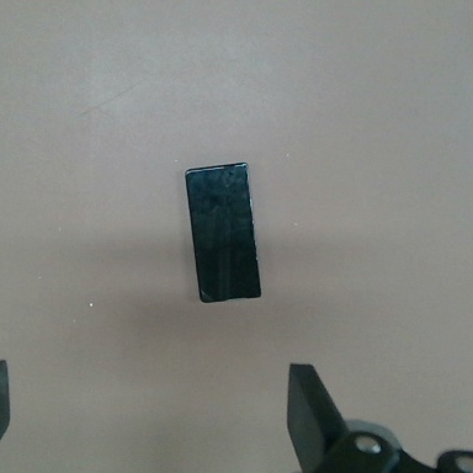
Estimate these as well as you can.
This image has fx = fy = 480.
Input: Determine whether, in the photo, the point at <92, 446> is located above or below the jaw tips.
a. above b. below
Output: b
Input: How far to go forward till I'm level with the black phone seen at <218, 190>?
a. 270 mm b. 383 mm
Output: b
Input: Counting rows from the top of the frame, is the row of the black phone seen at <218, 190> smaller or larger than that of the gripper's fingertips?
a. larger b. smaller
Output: b
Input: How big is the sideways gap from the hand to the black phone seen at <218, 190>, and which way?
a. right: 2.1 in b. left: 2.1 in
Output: a
